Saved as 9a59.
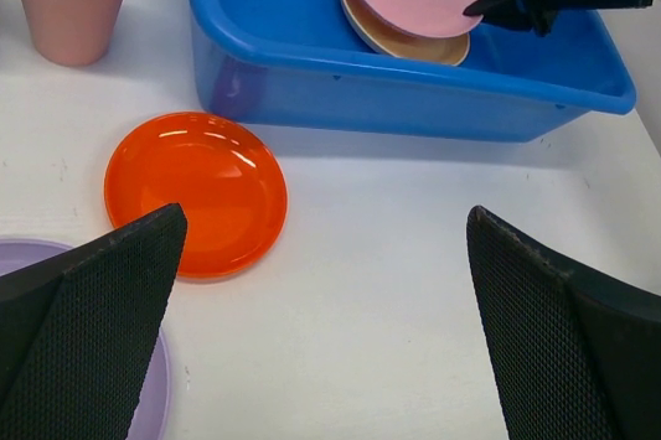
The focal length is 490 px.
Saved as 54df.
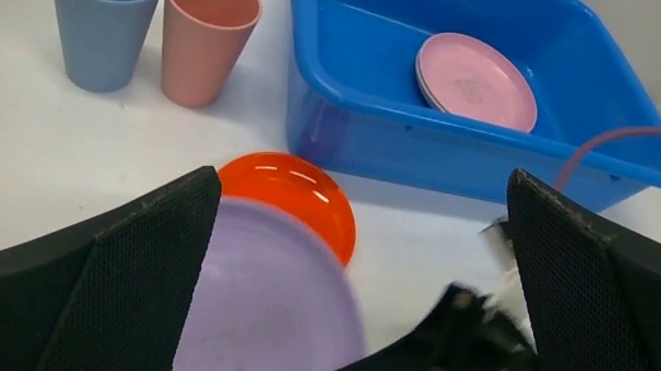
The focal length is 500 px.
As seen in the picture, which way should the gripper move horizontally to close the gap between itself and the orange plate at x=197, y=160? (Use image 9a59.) Left
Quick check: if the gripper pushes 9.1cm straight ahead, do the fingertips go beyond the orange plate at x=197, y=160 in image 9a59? No
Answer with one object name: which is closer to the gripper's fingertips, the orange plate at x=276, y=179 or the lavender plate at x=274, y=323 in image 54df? The lavender plate
